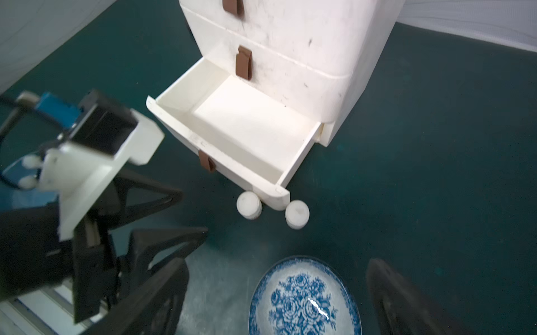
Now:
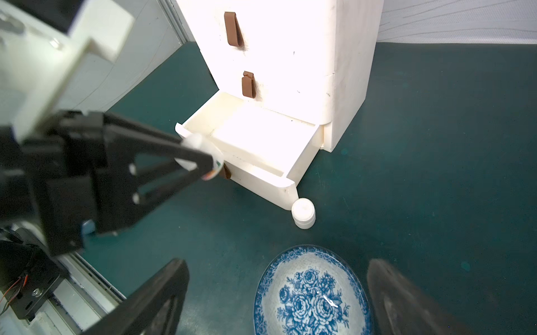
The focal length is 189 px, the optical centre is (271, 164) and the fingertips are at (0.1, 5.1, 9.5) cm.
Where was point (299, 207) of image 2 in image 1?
[293, 211]
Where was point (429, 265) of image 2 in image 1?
[407, 268]
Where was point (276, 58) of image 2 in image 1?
[284, 41]
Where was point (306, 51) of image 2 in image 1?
[325, 42]
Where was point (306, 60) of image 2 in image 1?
[322, 54]
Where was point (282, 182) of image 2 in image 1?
[276, 192]
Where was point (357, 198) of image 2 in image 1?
[349, 200]
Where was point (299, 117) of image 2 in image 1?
[300, 110]
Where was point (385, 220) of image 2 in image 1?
[373, 224]
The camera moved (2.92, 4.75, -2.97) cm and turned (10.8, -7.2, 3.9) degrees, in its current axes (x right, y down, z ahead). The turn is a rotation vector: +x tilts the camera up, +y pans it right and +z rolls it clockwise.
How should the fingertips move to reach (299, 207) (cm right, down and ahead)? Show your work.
Same point in image 1: (293, 211)
Lens distortion: small
With the camera's turn undone = (293, 211) rotated by (-10.8, 7.2, -3.9) degrees = (325, 250)
Parallax in y = 250 − 207 = 43 px
Pixels from centre = 250 − 164 = 86 px
Depth = (focal length × move down − pixels from centre × move ahead) ÷ parallax = (189 × 4.75 − 86 × (-2.97)) ÷ 43 = (897.75 − (-255.42)) ÷ 43 = 1153.17 ÷ 43 = 26.8 cm
Right of the camera ≈ 4.0 cm
Down from the camera ≈ 5.6 cm
From the fingertips = (right, down, depth) − fingertips = (4.0, 5.6, 26.8) − (0.1, 5.1, 9.5) = (3.9, 0.5, 17.3) cm
Is that point where the fingertips would close? no
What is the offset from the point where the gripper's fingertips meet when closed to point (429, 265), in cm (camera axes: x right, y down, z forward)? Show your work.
Same point in image 1: (407, 268)
Lens distortion: small
With the camera's turn undone = (407, 268) rotated by (-10.8, 7.2, -3.9) degrees = (482, 324)
Parallax in y = 324 − 265 = 59 px
Pixels from centre = 324 − 164 = 160 px
Depth = (focal length × move down − pixels from centre × move ahead) ÷ parallax = (189 × 4.75 − 160 × (-2.97)) ÷ 59 = (897.75 − (-475.2)) ÷ 59 = 1372.95 ÷ 59 = 23.3 cm
Right of the camera ≈ 19.5 cm
Down from the camera ≈ 11.6 cm
From the fingertips = (right, down, depth) − fingertips = (19.5, 11.6, 23.3) − (0.1, 5.1, 9.5) = (19.4, 6.5, 13.8) cm
Is that point where the fingertips would close? no
